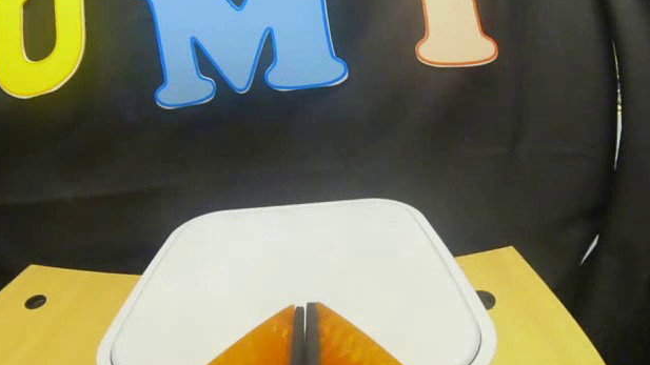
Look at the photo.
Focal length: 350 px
The surface at column 582, row 191 lies at a distance from the surface at column 346, row 19 of about 0.63 m.
The estimated distance from the surface at column 316, row 22 to the surface at column 370, row 127 is 0.22 m.
Seen from the camera, the surface at column 98, row 209 lies at a depth of 0.54 m.
Looking through the camera, the surface at column 565, row 37 is about 0.49 m away.
From the lens, the surface at column 316, row 22 is about 0.48 m away.
The distance between the camera and the surface at column 582, row 191 comes out to 0.58 m.
